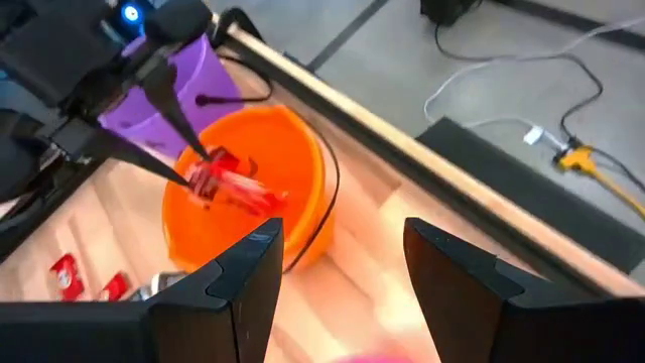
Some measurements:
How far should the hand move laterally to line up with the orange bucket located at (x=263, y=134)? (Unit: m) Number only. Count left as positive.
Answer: 0.073
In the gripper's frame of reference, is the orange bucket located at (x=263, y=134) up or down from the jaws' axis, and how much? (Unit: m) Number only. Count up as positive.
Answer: -0.023
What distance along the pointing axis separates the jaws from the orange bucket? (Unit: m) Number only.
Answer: 0.249
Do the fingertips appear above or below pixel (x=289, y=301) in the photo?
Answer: above
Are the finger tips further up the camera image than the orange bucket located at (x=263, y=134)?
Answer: no
